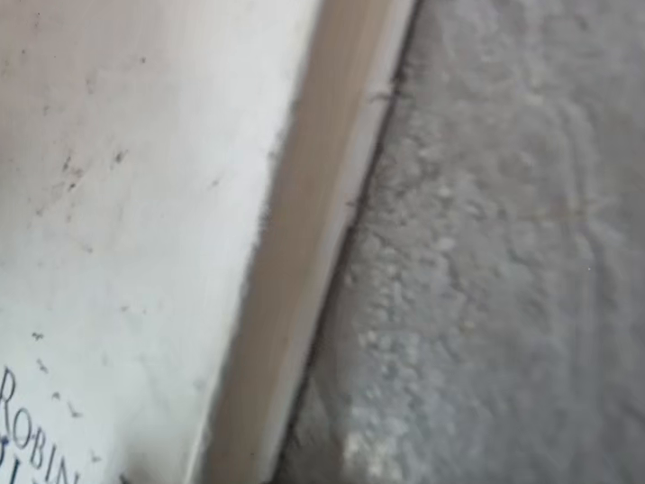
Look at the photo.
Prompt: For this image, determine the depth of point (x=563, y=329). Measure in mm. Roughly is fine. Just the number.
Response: 83

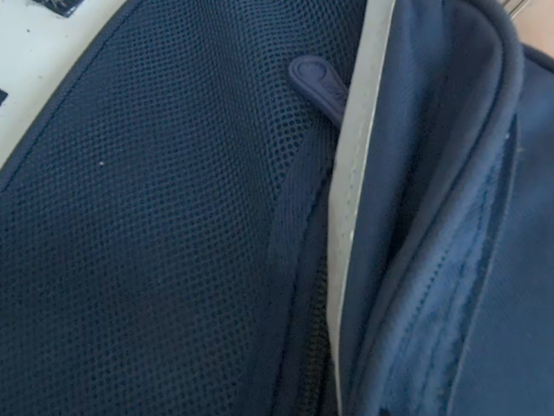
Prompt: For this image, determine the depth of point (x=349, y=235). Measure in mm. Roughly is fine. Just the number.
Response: 102

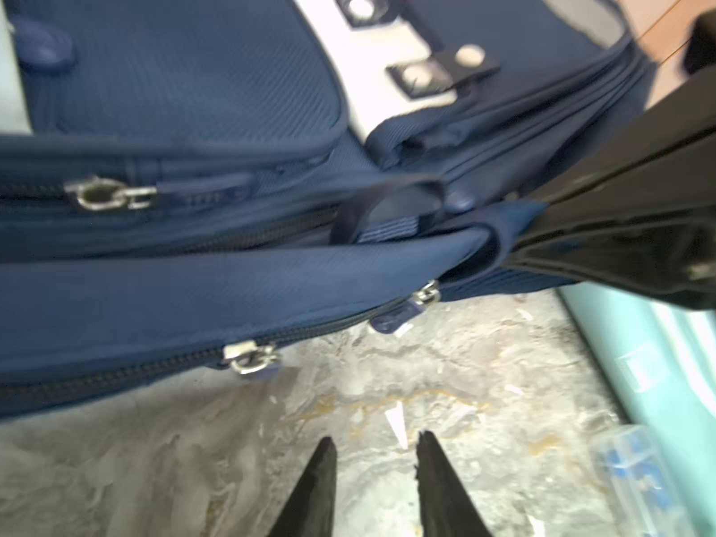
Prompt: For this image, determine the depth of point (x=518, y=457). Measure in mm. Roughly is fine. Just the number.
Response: 162

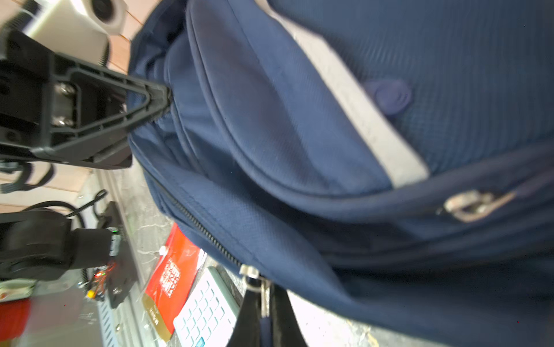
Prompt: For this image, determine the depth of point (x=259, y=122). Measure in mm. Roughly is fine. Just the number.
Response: 80

